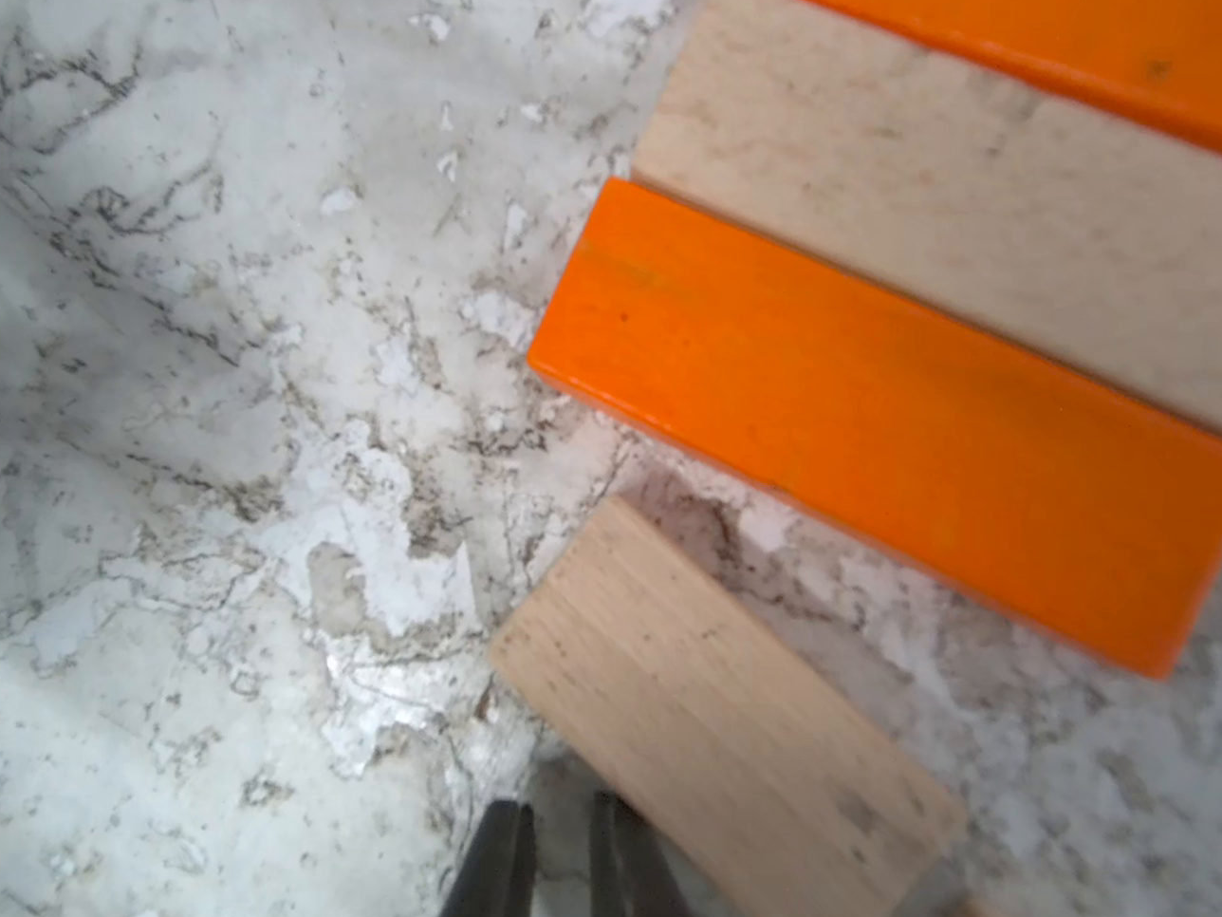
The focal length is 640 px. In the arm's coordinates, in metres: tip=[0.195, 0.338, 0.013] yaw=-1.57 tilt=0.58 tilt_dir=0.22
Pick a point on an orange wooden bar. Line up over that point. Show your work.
Orange wooden bar: pixel (1029, 483)
Spot straight below the gripper: (547, 832)
Error right in the picture ≈ 0.063 m
Error up in the picture ≈ 0.048 m
Picture right, in the arm's axes = (cos(yaw), sin(yaw)) = (cos(-1.57), sin(-1.57)) = (0.001, -1.000)
Picture up, in the arm's axes = (-sin(yaw), cos(yaw)) = (1.000, 0.001)
Move = error right × picture right + error up × picture up = 0.063 × (0.001, -1.000) + 0.048 × (1.000, 0.001) = (0.048, -0.063) m
Target = tip + move = (0.195, 0.338) + (0.048, -0.063) = (0.243, 0.275) m
Distance to move = √(0.048² + (-0.063)²) = 0.079 m
Lined up before moving (within 0.02 m)? 0.079 ≥ 0.02, so no
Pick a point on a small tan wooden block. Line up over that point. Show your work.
Small tan wooden block: pixel (688, 704)
Spot straight below the gripper: (547, 832)
Error right in the picture ≈ 0.021 m
Error up in the picture ≈ 0.021 m
Picture right, in the arm's axes = (cos(yaw), sin(yaw)) = (cos(-1.57), sin(-1.57)) = (0.001, -1.000)
Picture up, in the arm's axes = (-sin(yaw), cos(yaw)) = (1.000, 0.001)
Move = error right × picture right + error up × picture up = 0.021 × (0.001, -1.000) + 0.021 × (1.000, 0.001) = (0.021, -0.021) m
Target = tip + move = (0.195, 0.338) + (0.021, -0.021) = (0.216, 0.317) m
Distance to move = √(0.021² + (-0.021)²) = 0.030 m
Lined up before moving (within 0.02 m)? 0.030 ≥ 0.02, so no
